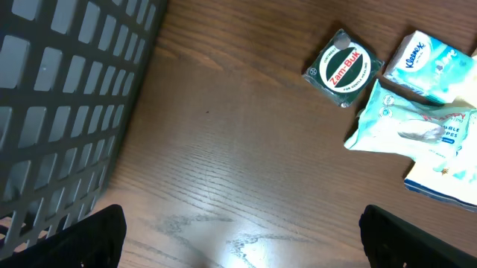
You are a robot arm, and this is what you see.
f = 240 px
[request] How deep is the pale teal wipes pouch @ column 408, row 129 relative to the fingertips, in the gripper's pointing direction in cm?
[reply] Approx. 16.4 centimeters.
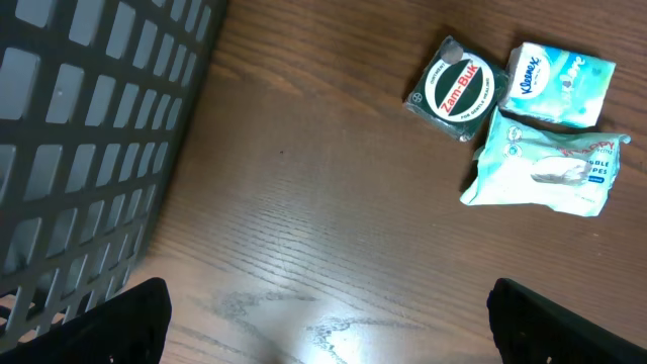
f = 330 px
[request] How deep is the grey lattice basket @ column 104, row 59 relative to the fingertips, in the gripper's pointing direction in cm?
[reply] Approx. 9.4 centimeters.
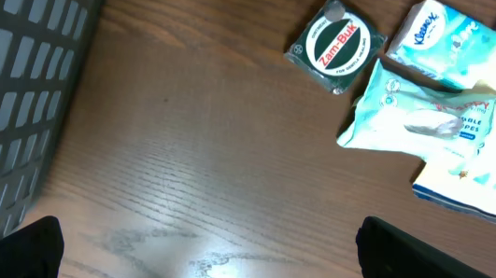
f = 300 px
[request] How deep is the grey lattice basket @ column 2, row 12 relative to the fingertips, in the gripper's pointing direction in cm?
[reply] Approx. 9.4 centimeters.
